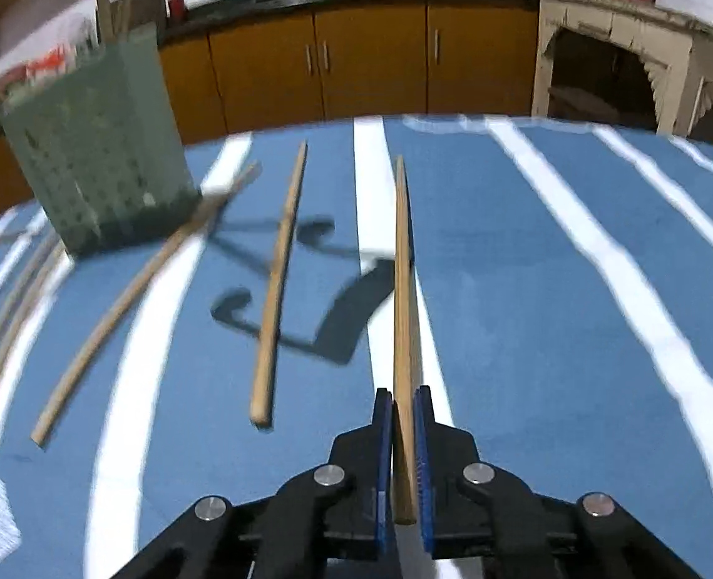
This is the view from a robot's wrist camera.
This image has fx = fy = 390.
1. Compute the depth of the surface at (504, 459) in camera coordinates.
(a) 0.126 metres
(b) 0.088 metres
(a)
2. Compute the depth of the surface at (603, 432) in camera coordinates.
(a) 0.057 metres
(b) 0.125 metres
(b)
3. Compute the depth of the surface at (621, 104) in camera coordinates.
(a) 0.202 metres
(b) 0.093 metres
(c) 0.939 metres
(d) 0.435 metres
(c)
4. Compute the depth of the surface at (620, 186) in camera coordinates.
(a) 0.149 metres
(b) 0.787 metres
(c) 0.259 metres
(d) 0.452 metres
(c)
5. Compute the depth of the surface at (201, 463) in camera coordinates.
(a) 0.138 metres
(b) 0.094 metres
(a)
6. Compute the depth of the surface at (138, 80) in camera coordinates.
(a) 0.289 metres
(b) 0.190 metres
(b)
